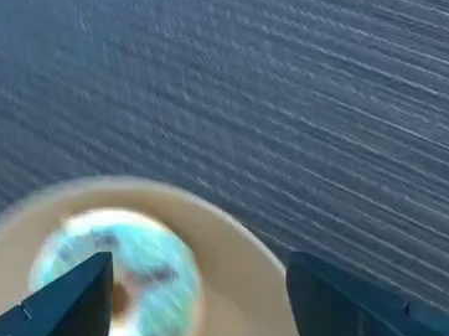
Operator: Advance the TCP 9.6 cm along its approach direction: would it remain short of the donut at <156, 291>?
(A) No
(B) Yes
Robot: (A) No
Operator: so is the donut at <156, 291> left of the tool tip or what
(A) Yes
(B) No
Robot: (A) Yes
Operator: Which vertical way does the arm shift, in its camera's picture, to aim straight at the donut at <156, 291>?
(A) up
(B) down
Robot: (B) down
